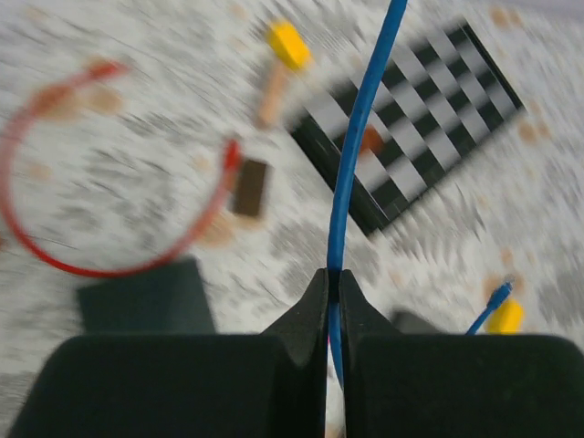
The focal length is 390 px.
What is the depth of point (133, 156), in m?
0.375
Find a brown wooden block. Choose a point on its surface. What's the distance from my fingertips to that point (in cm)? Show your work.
Where the fingertips would meet: pixel (336, 272), depth ≈ 14.9 cm
Brown wooden block: pixel (250, 189), depth ≈ 40.6 cm
Ahead = object depth − fingertip depth = 40.6 − 14.9 = 25.7 cm
Right of the fingertips ≈ -9.3 cm
Down from the fingertips ≈ -5.4 cm
Total distance = √(ahead² + right² + down²) = √(25.7² + (-9.3)² + (-5.4)²) = 27.9 cm
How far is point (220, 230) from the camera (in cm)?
39.3
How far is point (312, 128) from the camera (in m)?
0.418
